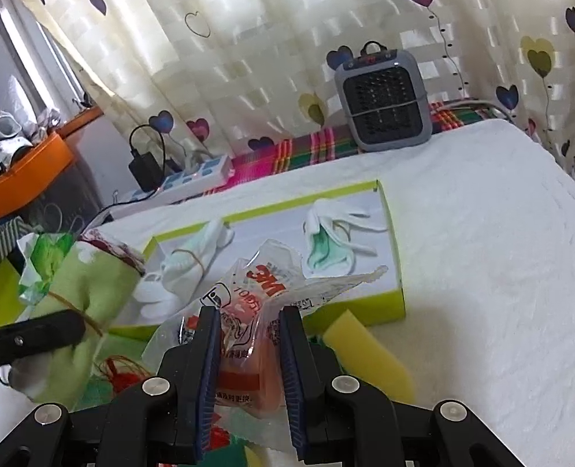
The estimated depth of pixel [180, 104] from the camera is 0.615 m.
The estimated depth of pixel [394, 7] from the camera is 0.469 m.
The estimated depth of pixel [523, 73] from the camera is 0.473 m.
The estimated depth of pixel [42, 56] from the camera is 0.646 m.
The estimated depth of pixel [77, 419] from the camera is 0.064 m.
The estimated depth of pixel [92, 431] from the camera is 0.062 m.
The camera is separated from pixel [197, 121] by 0.642 m.
